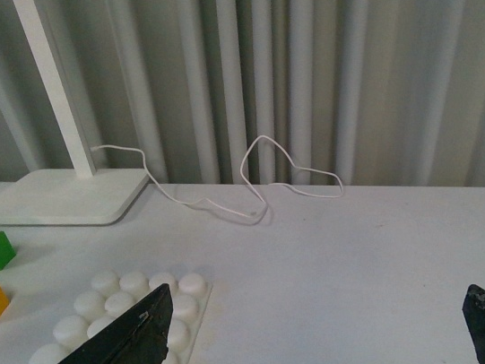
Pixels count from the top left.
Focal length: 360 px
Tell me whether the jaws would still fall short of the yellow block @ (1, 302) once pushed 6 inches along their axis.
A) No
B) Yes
B) Yes
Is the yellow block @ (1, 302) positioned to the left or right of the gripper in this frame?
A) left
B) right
A) left
